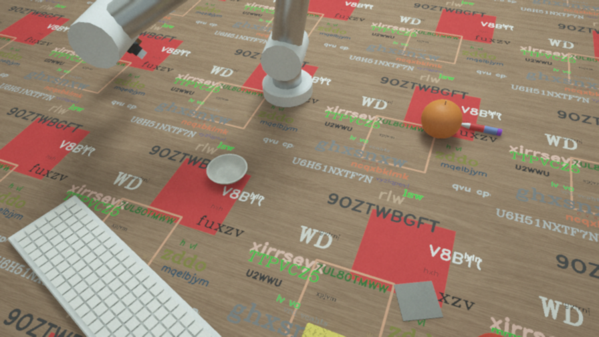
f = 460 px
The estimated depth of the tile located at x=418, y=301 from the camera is 69.8 centimeters.
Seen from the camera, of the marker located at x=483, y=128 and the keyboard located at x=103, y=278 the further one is the marker.
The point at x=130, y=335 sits 66.0 centimeters from the camera.
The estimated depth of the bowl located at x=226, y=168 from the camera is 90.2 centimeters.
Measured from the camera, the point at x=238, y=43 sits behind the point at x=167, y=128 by 22.8 centimeters.
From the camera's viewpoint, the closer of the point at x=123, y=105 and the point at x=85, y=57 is the point at x=85, y=57.
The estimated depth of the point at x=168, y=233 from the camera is 80.4 centimeters.
